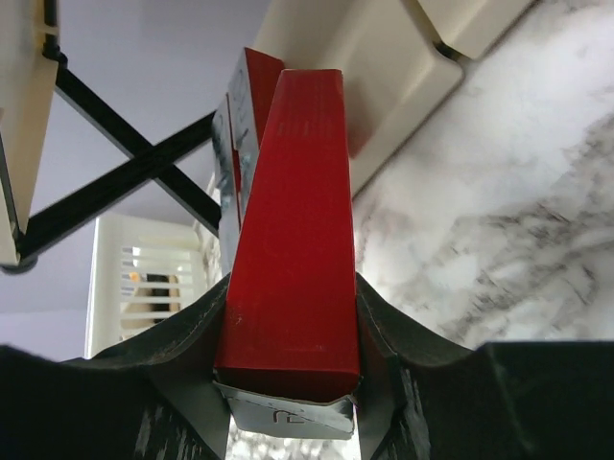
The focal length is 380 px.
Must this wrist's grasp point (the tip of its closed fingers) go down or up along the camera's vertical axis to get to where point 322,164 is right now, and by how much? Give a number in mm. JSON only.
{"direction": "up", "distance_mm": 48}

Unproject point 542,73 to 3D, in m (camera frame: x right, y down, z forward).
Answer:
(0.105, -0.072, 0.168)

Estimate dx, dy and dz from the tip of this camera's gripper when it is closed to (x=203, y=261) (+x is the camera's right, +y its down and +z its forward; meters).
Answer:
(-0.166, 0.028, 0.463)

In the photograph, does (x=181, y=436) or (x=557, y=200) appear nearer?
(x=181, y=436)

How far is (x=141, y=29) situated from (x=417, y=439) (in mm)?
496

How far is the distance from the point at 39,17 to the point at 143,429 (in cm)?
41.6

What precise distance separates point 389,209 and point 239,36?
33.5cm

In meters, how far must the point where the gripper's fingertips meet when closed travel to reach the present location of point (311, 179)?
0.041

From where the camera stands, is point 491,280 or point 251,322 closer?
point 251,322

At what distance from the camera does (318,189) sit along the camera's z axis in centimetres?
14.8

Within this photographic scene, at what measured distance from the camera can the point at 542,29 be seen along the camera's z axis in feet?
0.554

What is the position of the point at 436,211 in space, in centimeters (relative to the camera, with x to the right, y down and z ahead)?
(7.2, -1.2, 21.5)

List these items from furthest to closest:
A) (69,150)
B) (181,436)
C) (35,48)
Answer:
(69,150) → (35,48) → (181,436)

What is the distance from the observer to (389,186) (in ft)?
0.822

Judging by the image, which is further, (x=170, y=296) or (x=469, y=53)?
(x=170, y=296)

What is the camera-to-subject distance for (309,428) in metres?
0.121

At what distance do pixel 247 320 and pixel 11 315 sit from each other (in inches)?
37.55

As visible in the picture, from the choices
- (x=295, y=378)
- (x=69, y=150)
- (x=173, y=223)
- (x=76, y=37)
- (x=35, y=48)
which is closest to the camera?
(x=295, y=378)

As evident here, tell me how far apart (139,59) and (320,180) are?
0.414m

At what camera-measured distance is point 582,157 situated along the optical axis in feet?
0.496

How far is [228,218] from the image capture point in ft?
1.040

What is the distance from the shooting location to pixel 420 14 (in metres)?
0.204

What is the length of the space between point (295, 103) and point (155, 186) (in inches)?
19.58

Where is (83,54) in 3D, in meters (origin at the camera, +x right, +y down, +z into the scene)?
(-0.262, -0.207, 0.432)

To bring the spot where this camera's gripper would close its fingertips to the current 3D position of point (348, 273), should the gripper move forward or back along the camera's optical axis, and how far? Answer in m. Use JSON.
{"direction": "back", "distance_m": 0.029}

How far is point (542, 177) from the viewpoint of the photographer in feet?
0.540

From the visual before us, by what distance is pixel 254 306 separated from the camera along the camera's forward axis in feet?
0.365
